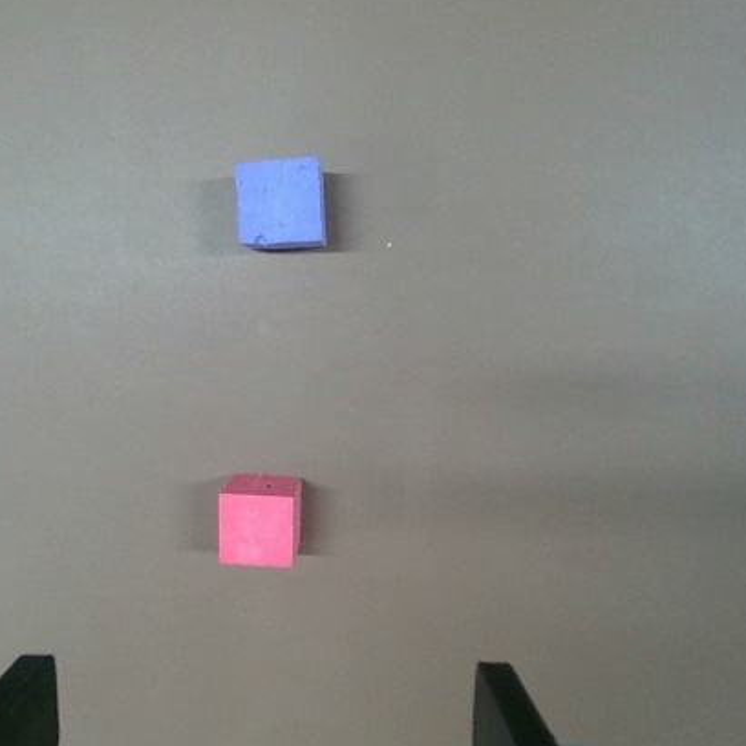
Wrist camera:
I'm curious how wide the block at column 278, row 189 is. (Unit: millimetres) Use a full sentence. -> Edge to edge, the block at column 278, row 189 spans 61 millimetres.
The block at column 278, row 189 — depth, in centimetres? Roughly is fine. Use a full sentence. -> The block at column 278, row 189 appears at a camera distance of 51 centimetres.
